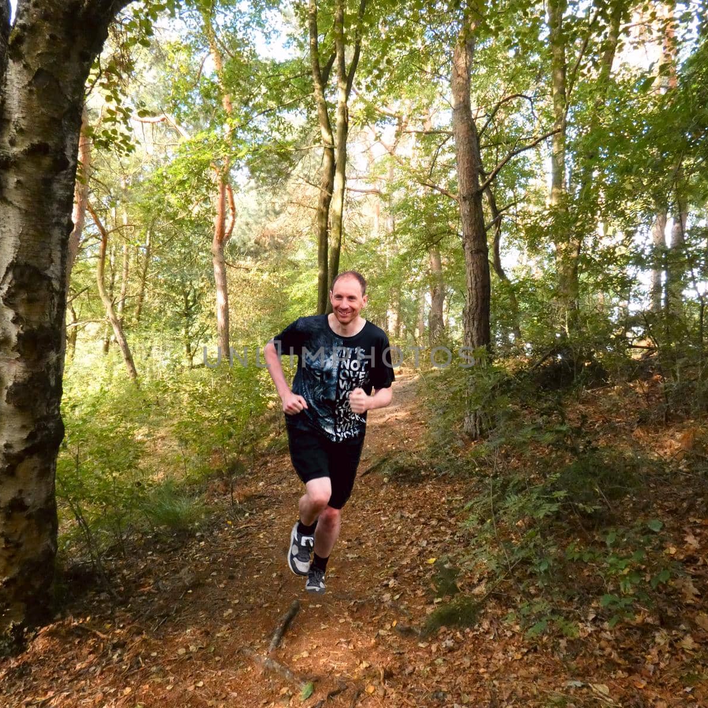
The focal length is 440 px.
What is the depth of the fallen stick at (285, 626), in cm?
316.6
